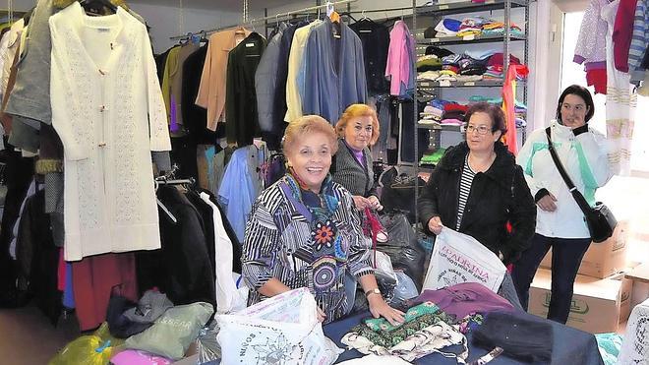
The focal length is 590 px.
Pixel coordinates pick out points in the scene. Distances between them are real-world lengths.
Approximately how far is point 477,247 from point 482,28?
8.06ft

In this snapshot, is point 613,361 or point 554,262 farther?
point 554,262

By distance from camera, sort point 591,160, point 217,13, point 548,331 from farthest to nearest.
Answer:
point 217,13
point 591,160
point 548,331

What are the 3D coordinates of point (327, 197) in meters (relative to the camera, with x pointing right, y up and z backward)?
(0.01, -0.05, -2.06)

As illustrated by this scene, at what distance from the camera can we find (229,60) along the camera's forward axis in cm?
474

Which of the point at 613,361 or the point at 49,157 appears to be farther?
the point at 49,157

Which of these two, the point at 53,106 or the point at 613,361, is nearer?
the point at 613,361

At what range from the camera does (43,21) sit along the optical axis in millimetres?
2666

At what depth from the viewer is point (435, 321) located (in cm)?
184

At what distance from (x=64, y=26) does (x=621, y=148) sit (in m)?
3.00

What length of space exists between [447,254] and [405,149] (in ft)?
8.72

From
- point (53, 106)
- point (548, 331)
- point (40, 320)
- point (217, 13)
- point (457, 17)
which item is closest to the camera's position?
point (548, 331)

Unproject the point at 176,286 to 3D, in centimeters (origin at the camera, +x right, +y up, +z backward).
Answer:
(-81, -57, -321)

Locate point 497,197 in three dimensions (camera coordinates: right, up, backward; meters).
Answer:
(0.82, -0.07, -2.81)

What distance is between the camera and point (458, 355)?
1.69m

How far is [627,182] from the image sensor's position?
14.8 ft

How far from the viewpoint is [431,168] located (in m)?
4.97

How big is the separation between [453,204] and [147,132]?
5.13 ft

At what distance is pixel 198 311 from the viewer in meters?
3.01

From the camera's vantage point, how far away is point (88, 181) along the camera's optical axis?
2.81m

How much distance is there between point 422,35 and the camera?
498cm

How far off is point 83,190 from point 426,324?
5.90ft

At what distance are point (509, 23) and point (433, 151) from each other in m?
1.21
